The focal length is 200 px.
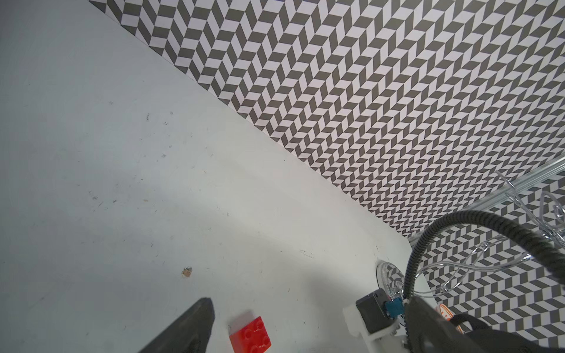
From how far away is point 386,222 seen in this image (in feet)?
2.614

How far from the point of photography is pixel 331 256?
1.421ft

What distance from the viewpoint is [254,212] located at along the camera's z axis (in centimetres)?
35.1

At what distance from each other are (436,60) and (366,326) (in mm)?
542

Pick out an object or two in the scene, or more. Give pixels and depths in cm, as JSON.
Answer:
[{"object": "red brick", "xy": [251, 336], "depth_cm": 22.2}]

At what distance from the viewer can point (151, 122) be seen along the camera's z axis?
312 millimetres

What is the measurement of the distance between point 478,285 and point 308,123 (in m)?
0.769

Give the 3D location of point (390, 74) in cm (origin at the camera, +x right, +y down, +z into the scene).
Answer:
(21.5, -25.6, 46.8)

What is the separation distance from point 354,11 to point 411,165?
434 mm

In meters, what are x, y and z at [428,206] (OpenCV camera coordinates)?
(0.491, 0.059, 0.757)

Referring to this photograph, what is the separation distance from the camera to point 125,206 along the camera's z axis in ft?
0.738

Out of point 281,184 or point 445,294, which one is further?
point 445,294

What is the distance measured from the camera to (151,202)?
0.805ft

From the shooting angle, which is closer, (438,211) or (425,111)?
(425,111)

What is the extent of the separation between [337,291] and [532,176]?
0.821m

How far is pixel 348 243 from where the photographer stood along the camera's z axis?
51.0cm

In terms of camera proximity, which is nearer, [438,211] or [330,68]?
[330,68]

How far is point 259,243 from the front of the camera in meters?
0.322
